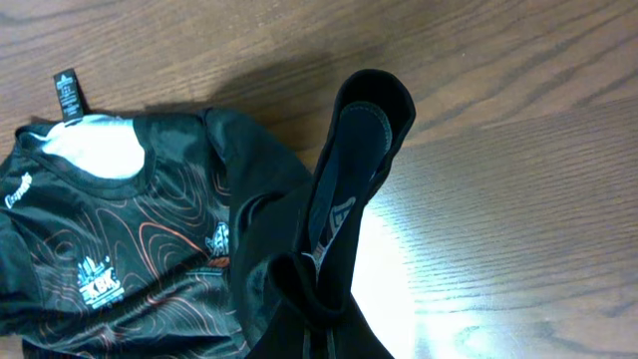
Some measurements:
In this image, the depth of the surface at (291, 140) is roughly 30.1 cm.
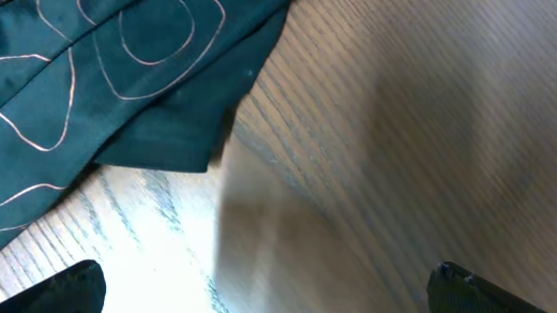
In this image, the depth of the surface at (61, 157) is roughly 15.2 cm.
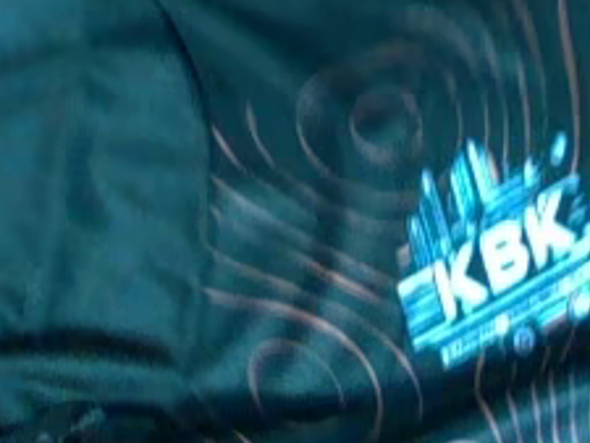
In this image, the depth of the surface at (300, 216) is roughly 28.6 cm.
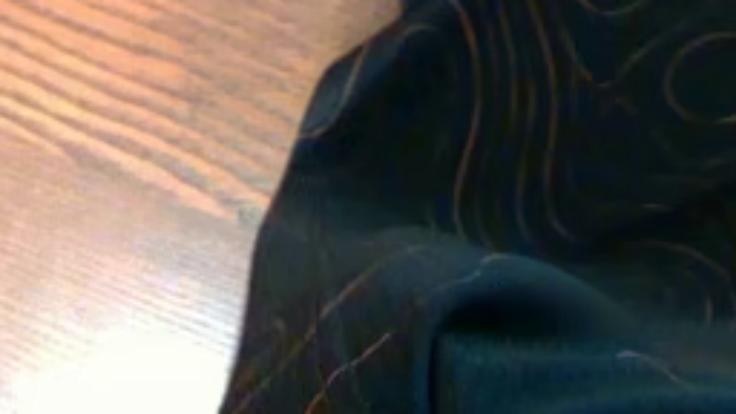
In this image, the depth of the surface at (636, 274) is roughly 39.6 cm.
